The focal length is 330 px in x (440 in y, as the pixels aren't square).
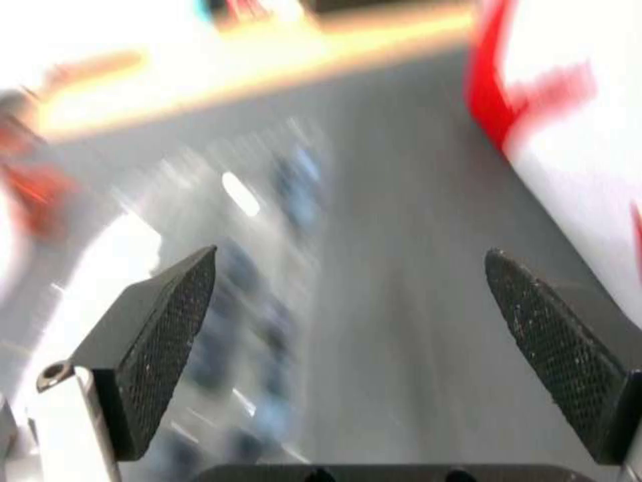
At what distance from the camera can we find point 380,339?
19.4 cm

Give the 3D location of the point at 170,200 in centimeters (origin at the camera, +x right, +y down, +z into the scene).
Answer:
(-14.9, -3.3, 31.7)

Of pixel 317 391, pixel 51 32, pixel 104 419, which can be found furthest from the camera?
pixel 51 32

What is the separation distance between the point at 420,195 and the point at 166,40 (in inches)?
24.55

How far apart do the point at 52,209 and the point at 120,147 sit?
10.1 centimetres

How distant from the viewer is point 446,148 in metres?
0.276

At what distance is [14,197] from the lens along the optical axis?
32.6cm

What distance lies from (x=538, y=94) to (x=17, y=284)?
1.395 feet

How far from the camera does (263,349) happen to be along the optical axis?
206 mm

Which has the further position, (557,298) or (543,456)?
(543,456)

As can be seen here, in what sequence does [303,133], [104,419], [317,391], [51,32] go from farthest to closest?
[51,32], [303,133], [317,391], [104,419]

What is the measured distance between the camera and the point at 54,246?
31.4 centimetres

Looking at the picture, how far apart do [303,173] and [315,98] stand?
10.7 cm

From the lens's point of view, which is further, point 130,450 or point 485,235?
point 485,235

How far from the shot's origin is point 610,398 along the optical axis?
68mm

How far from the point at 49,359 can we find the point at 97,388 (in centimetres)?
23.4

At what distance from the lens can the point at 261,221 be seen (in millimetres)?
272

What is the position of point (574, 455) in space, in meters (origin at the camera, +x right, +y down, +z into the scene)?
(0.114, 0.071, 0.145)

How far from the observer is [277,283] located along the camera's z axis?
23.3 cm

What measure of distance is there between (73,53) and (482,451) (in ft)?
2.521

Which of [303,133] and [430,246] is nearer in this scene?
[430,246]

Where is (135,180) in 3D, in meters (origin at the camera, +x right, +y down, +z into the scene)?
(-0.203, -0.053, 0.351)

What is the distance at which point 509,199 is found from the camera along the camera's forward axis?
0.758 ft
